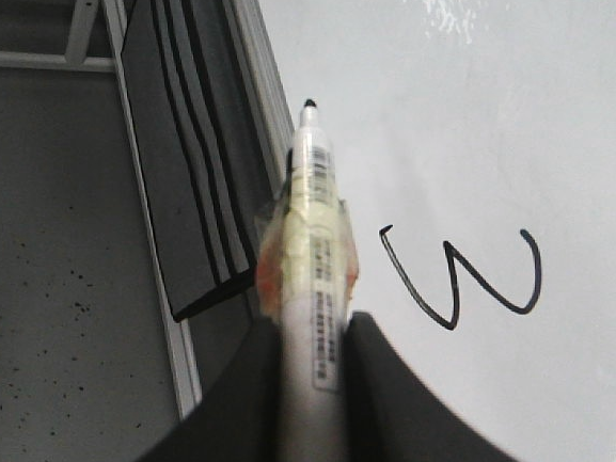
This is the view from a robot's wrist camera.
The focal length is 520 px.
### 60 centimetres — is the spot at pixel x=577, y=144 closer than that to the camera? Yes or no?
Yes.

### The spot at pixel x=426, y=304 closer than the spot at pixel x=76, y=245? Yes or no?
Yes.

### i need the depth for the spot at pixel x=122, y=252
Write numbers in words.
One hundred eleven centimetres.

### I'd like the distance from the camera to the spot at pixel x=0, y=164. Write numbers in words.
One hundred four centimetres.

### What is the true 3D distance from the spot at pixel x=426, y=304 to the spot at pixel x=76, y=245? Write numbers in words.
Ninety-four centimetres.

### depth of the spot at pixel x=110, y=364
Write numbers in words.
One hundred three centimetres.

